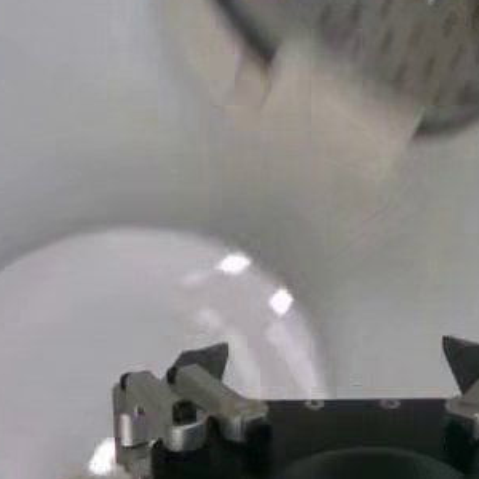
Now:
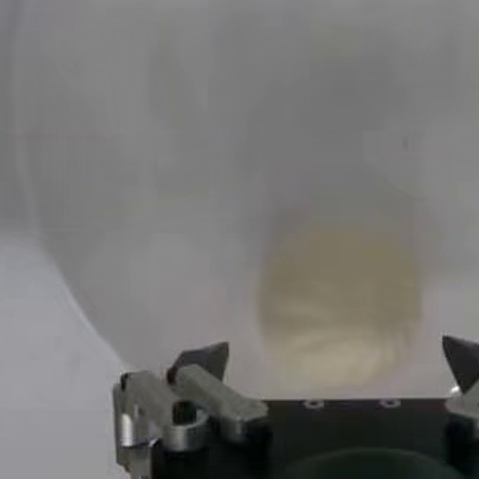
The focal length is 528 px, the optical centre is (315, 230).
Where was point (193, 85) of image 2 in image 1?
[23, 384]
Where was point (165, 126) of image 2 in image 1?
out of view
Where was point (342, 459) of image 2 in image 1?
on the gripper
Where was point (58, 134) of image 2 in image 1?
out of view
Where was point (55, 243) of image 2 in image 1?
out of view
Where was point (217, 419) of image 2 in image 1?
on the gripper
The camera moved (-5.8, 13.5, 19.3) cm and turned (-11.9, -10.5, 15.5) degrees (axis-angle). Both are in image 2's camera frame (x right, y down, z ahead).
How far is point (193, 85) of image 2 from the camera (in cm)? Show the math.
Same point in image 1: (23, 384)
Lens distortion: small
With the camera's turn undone = (23, 384) rotated by (11.9, 10.5, -15.5) degrees = (179, 316)
Disparity in y = 316 − 85 = 231 px
Pixels from centre = 316 − 230 = 86 px
Depth = (focal length × move down − pixels from centre × move ahead) / disparity = (528 × 13.5 − 86 × 19.3) / 231 = (7128 − 1659.8) / 231 = 5468.2 / 231 = 23.7 cm
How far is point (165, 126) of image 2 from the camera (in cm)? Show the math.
Same point in image 1: out of view, so can't triangulate
Depth ≈ 23.2 cm
